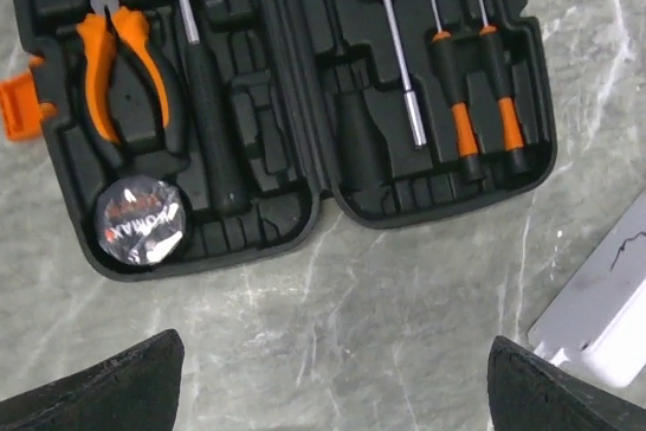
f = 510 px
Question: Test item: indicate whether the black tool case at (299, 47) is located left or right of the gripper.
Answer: Left

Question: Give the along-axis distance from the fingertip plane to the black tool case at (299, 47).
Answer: About 8.7 inches

